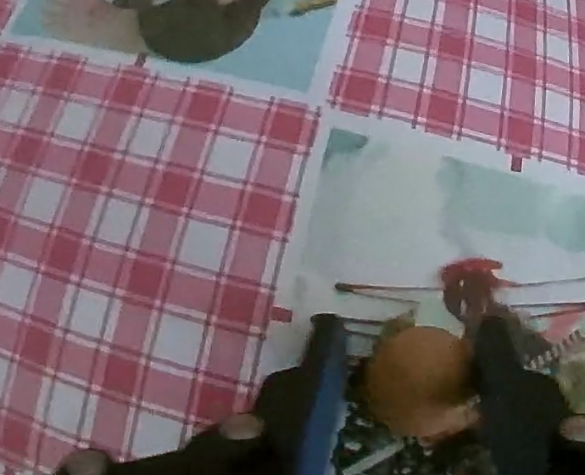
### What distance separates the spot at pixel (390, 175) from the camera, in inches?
~5.8 in

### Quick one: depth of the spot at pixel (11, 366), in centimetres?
~12.7 cm

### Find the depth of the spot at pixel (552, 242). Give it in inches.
~5.5 in

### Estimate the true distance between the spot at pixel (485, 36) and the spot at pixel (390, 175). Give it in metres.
~0.066 m

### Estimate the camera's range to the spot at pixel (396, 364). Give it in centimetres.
~11.4 cm

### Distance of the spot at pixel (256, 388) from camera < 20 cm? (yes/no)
Yes

